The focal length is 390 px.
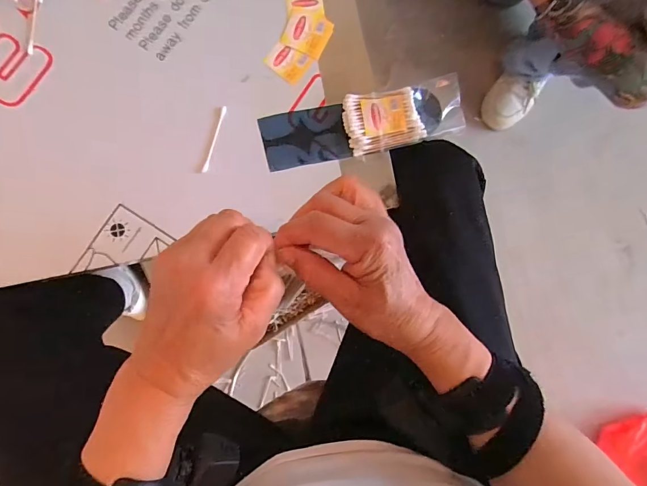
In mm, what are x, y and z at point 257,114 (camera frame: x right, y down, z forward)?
(-70, -137, 418)

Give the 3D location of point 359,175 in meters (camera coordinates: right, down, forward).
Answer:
(0.039, -0.074, 0.428)

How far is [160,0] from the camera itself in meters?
0.42

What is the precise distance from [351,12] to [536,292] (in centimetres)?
96.1

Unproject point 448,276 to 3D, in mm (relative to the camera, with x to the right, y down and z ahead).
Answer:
(138, 37, 433)

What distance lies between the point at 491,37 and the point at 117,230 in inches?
34.71

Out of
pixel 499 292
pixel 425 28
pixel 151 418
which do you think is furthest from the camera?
pixel 425 28

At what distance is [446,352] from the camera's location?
26.3cm

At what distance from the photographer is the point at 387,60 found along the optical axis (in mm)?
996

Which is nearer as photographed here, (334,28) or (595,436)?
(334,28)

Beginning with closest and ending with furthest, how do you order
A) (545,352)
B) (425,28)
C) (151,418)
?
(151,418) → (425,28) → (545,352)

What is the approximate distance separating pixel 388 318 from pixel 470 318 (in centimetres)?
18.9

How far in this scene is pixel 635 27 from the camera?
51.0 centimetres

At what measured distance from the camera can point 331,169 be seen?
425 mm

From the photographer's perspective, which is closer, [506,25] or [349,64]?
[349,64]

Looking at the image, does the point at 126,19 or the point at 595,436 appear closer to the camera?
the point at 126,19

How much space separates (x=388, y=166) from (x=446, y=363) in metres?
0.24

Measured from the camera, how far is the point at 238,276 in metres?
0.22

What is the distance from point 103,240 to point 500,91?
879 mm

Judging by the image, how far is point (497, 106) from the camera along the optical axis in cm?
90.4

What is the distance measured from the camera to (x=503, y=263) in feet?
3.80

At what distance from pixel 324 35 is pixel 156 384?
0.38m

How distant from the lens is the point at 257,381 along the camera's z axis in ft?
2.75
